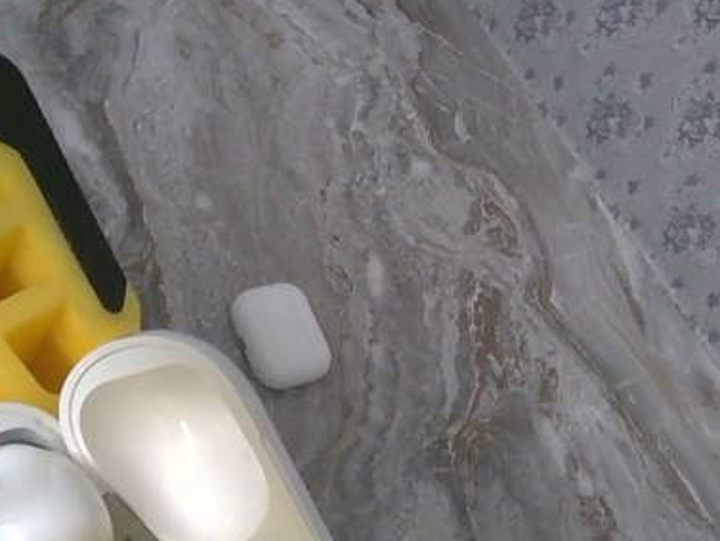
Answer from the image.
- Report the depth value at the closed white case @ (281, 333). Give it in inches. Number only.
= 15.8
- Planning a pinch grasp on the closed white case @ (281, 333): how wide is it in inches? Number only.
= 1.7
